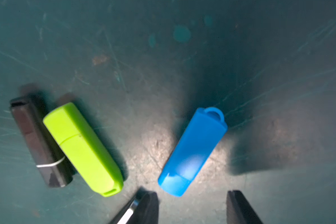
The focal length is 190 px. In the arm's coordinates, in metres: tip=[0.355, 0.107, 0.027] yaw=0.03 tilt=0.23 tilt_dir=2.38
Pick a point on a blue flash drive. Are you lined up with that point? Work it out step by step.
Blue flash drive: pixel (192, 151)
Going straight down, the gripper lands at: (192, 188)
Gap right in the picture ≈ 0.001 m
Gap up in the picture ≈ 0.023 m
Picture right, in the arm's axes = (cos(yaw), sin(yaw)) = (cos(0.03), sin(0.03)) = (1.000, 0.030)
Picture up, in the arm's axes = (-sin(yaw), cos(yaw)) = (-0.030, 1.000)
Move = gap right × picture right + gap up × picture up = 0.001 × (1.000, 0.030) + 0.023 × (-0.030, 1.000) = (0.000, 0.023) m
New position = tip + move = (0.355, 0.107) + (0.000, 0.023) = (0.355, 0.130) m
Length of the move = √(0.000² + 0.023²) = 0.023 m
Lined up (within 0.02 m)? 0.023 ≥ 0.02, so no
